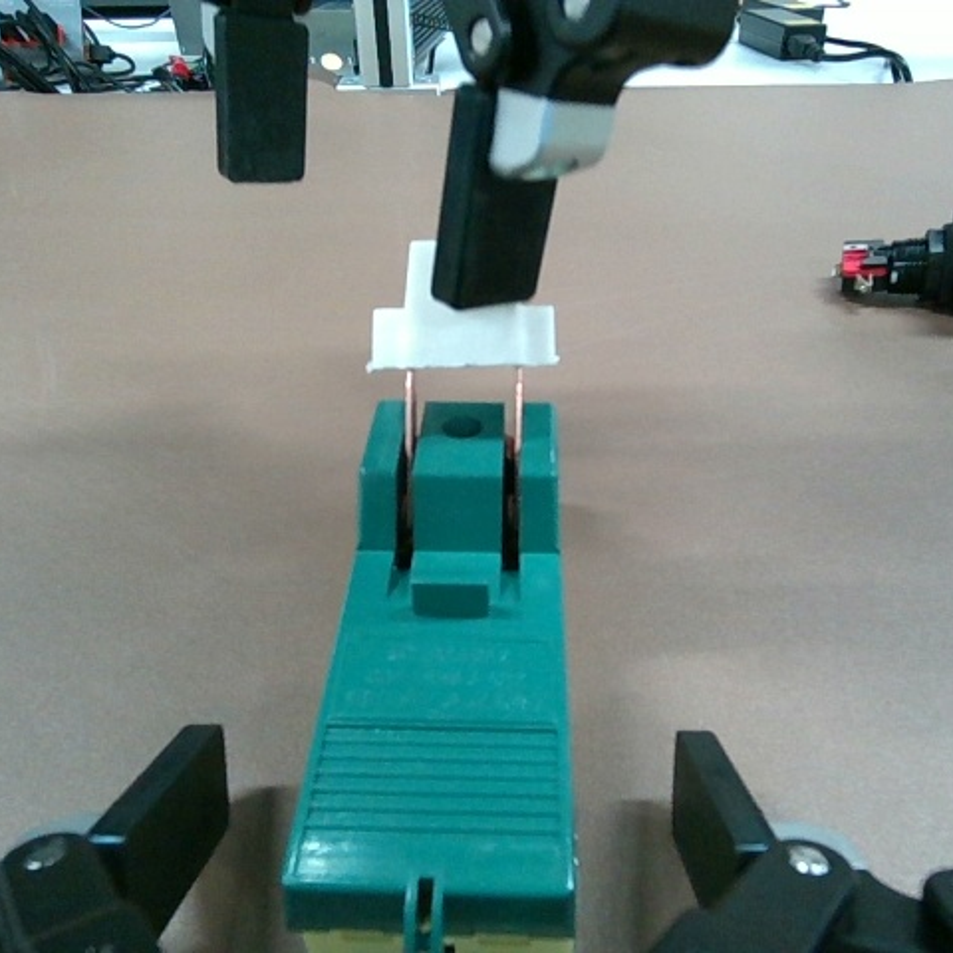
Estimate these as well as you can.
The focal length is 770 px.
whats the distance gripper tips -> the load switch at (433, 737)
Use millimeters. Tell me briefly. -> The distance from the fingertips to the load switch at (433, 737) is 43 mm.
